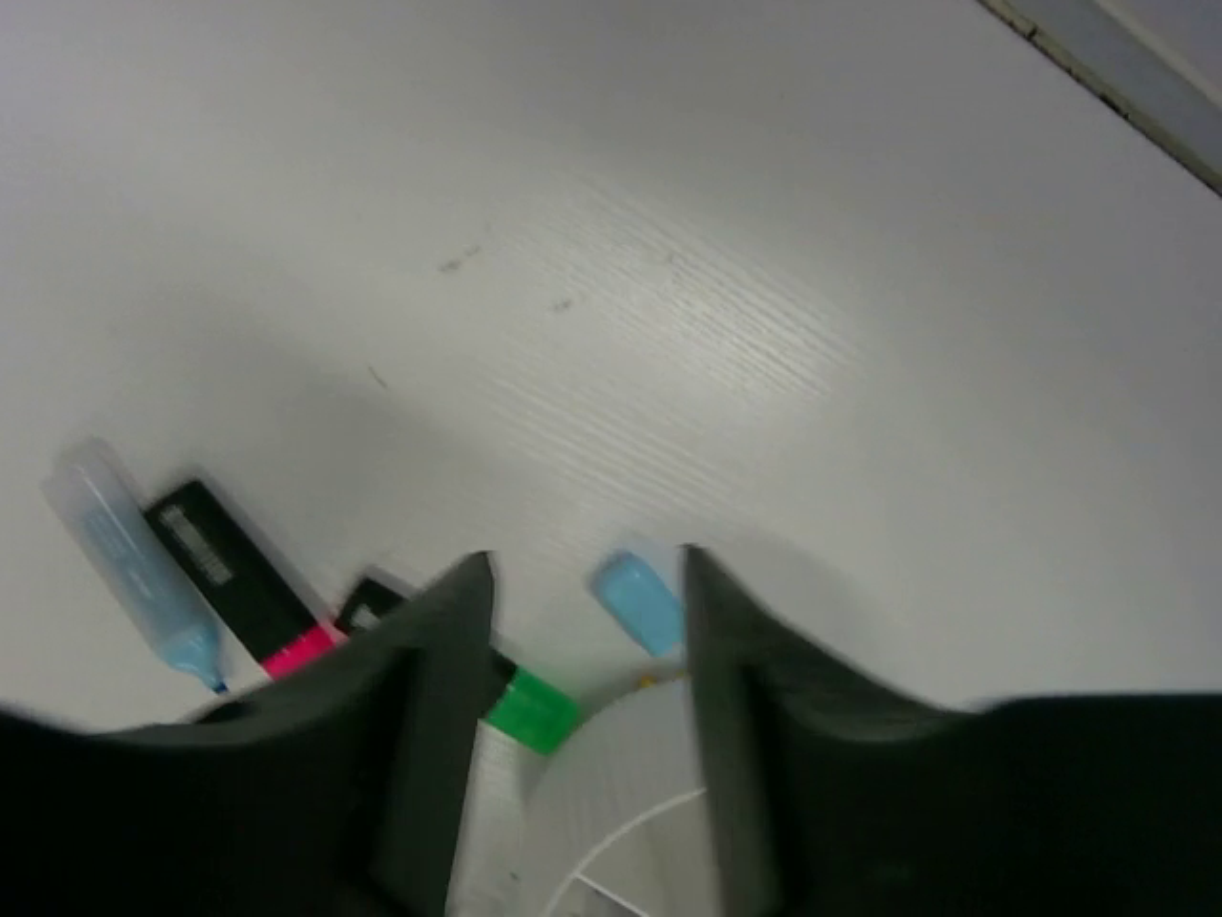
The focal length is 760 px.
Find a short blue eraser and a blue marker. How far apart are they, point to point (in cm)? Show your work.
Short blue eraser: pixel (625, 583), depth ≈ 30.8 cm
Blue marker: pixel (86, 491), depth ≈ 28.3 cm
Difference in the image plane ≈ 20.8 cm
Depth difference = 30.8 − 28.3 = 2.5 cm
Distance = √(difference in the image plane² + depth difference²) = √(20.8² + 2.5²) = 20.9 cm
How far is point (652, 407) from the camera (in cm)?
30.6
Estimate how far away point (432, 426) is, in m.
0.296
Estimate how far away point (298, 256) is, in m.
0.276
